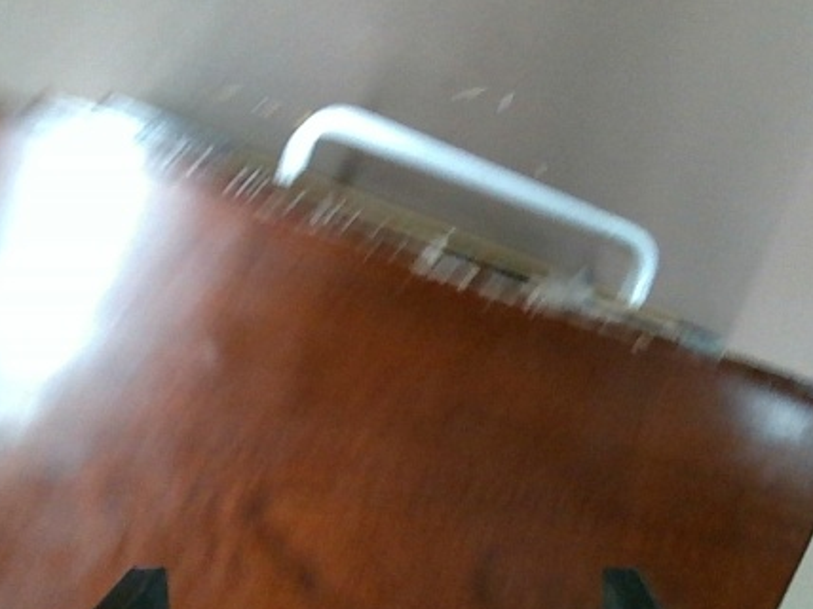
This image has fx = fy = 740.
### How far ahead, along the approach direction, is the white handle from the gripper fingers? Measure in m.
about 0.144 m

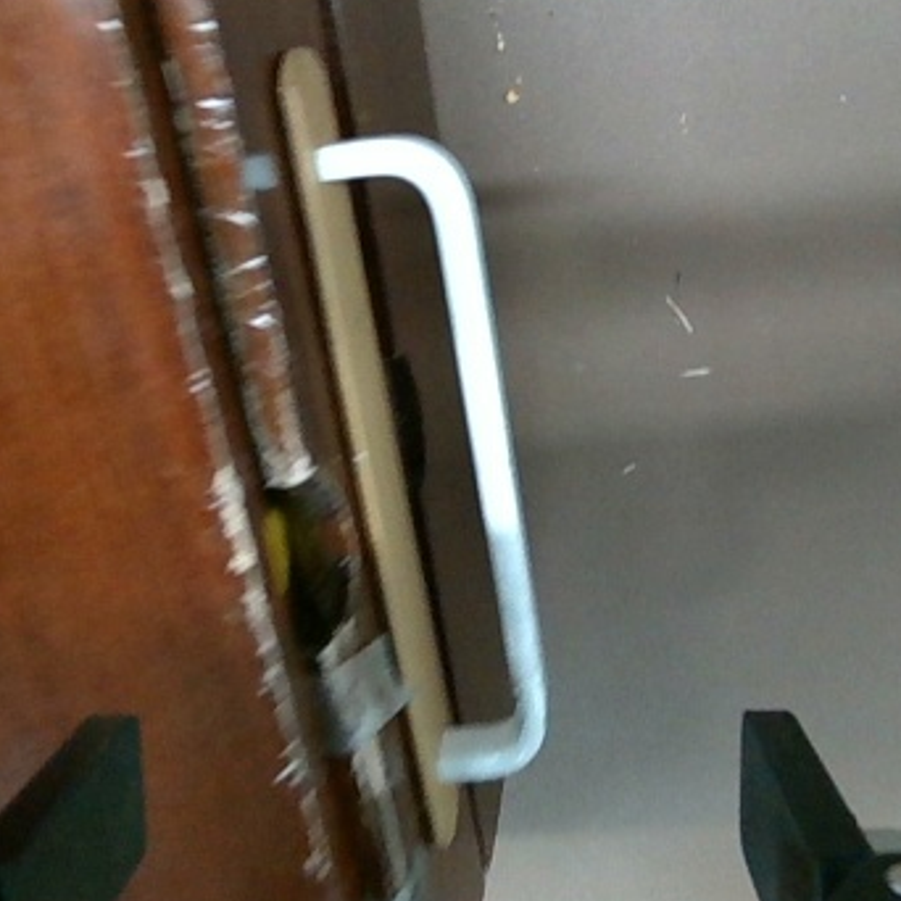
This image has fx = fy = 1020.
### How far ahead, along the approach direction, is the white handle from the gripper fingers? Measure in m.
about 0.098 m

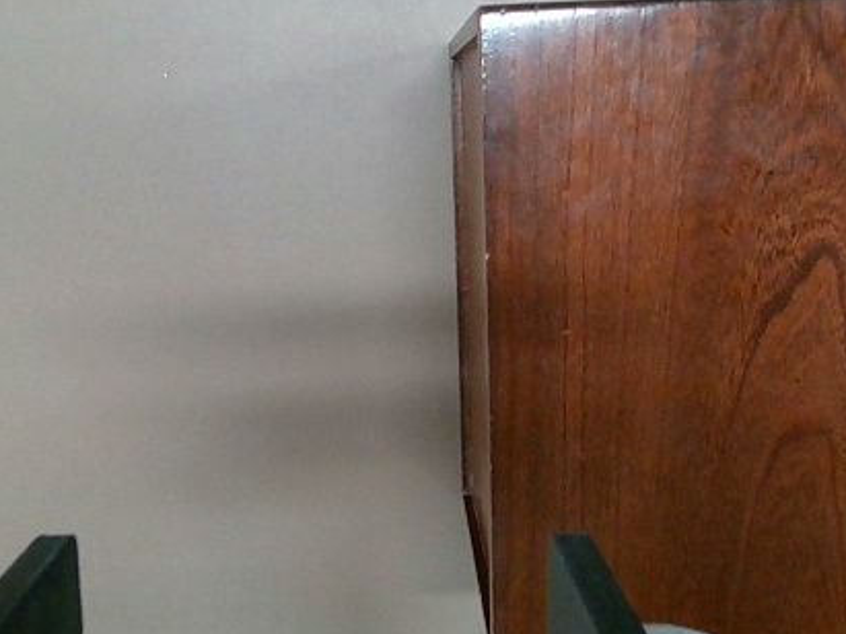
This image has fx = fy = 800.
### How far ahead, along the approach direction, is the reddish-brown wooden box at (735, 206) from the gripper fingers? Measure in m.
about 0.206 m

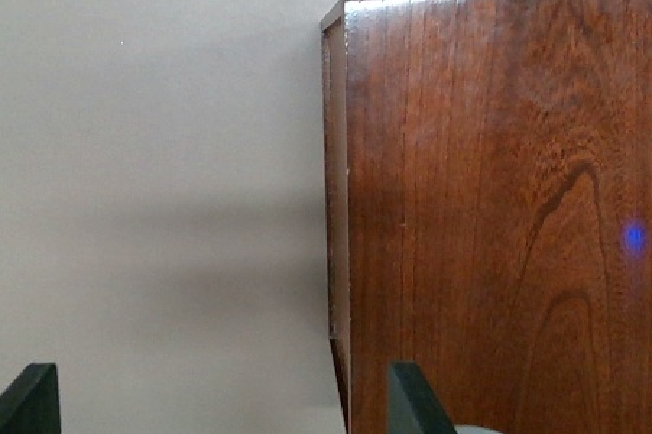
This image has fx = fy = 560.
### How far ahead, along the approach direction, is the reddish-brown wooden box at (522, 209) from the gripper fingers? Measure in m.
about 0.211 m

